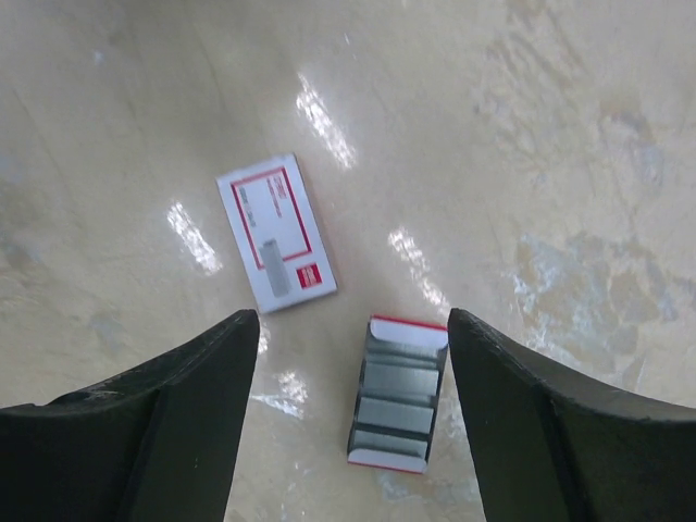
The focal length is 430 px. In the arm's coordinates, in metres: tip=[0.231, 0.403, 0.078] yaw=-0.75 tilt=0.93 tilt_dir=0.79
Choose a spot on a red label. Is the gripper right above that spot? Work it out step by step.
Red label: at (310, 277)
Going straight down, the gripper lands at: (350, 310)
Offset right in the image: about -0.019 m
Offset up in the image: about 0.016 m
Image right, in the arm's axes = (cos(yaw), sin(yaw)) = (cos(-0.75), sin(-0.75)) = (0.732, -0.682)
Image up, in the arm's axes = (-sin(yaw), cos(yaw)) = (0.682, 0.732)
Move = offset right * image right + offset up * image up = -0.019 * (0.732, -0.682) + 0.016 * (0.682, 0.732) = (-0.003, 0.025) m
Goal = tip + move = (0.231, 0.403) + (-0.003, 0.025) = (0.228, 0.428) m
Distance to move = sqrt((-0.003)^2 + 0.025^2) = 0.025 m
Lined up (within 0.02 m)? 0.025 >= 0.02, so no
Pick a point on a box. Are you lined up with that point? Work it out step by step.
Box: at (264, 195)
Going straight down, the gripper lands at: (350, 310)
Offset right in the image: about -0.040 m
Offset up in the image: about 0.055 m
Image right, in the arm's axes = (cos(yaw), sin(yaw)) = (cos(-0.75), sin(-0.75)) = (0.732, -0.682)
Image up, in the arm's axes = (-sin(yaw), cos(yaw)) = (0.682, 0.732)
Move = offset right * image right + offset up * image up = -0.040 * (0.732, -0.682) + 0.055 * (0.682, 0.732) = (0.008, 0.068) m
Goal = tip + move = (0.231, 0.403) + (0.008, 0.068) = (0.239, 0.471) m
Distance to move = sqrt(0.008^2 + 0.068^2) = 0.068 m
Lined up (within 0.02 m)? 0.068 >= 0.02, so no
